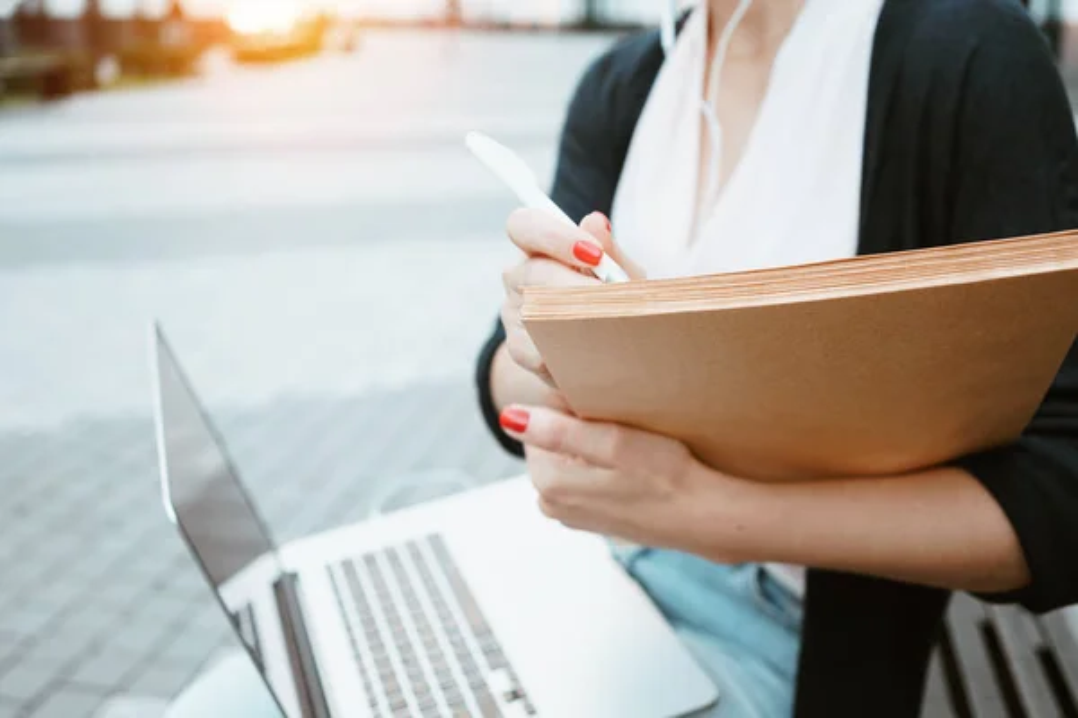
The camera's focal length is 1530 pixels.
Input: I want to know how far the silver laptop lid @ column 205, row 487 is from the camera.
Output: Looks like 98 centimeters.
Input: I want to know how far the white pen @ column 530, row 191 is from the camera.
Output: Looks like 84 centimeters.
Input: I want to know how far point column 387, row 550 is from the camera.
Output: Looks like 107 centimeters.
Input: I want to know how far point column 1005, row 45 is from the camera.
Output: Looks like 90 centimeters.
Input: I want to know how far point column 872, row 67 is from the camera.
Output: Looks like 94 centimeters.
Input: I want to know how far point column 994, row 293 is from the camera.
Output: Looks like 71 centimeters.
